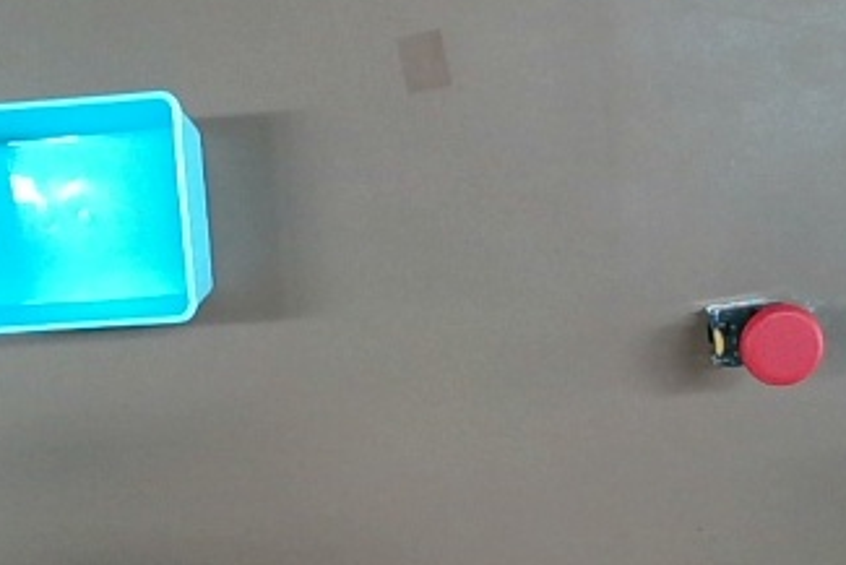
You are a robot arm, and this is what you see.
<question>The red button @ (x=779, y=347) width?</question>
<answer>1.5 in</answer>
